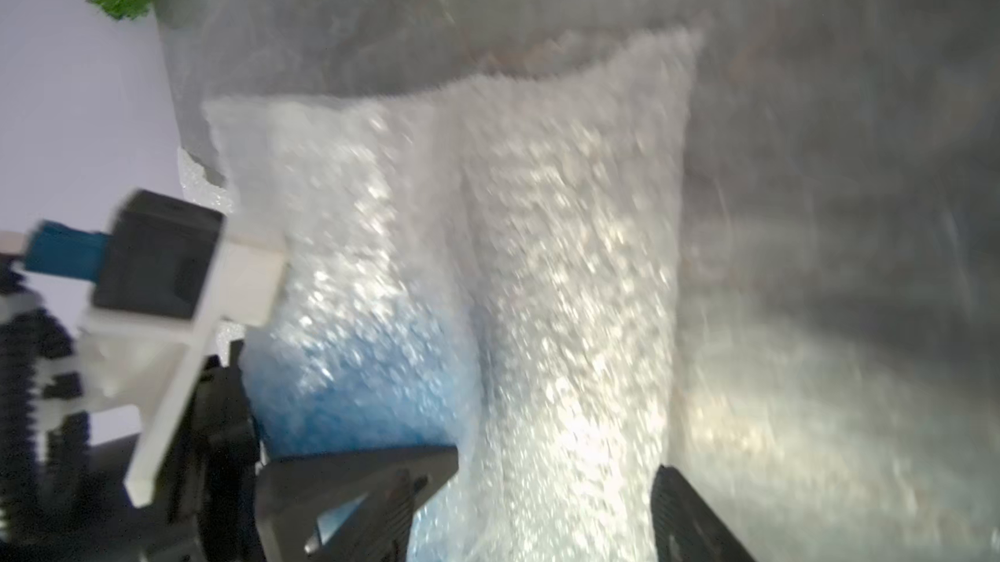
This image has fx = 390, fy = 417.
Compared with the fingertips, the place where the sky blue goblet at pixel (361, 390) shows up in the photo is higher.
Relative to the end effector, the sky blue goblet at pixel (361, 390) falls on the left.
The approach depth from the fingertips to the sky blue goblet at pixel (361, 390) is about 5.3 cm.
